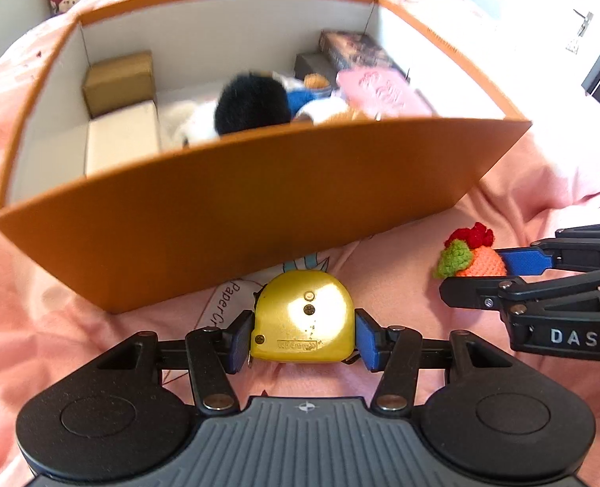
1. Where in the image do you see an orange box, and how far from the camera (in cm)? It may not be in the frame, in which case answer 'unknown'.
234,216, 11.8 centimetres
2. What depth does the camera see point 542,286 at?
9.8 centimetres
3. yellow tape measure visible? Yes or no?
Yes
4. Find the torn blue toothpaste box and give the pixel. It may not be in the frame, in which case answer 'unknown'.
unknown
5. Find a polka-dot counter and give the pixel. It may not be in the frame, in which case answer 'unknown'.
unknown
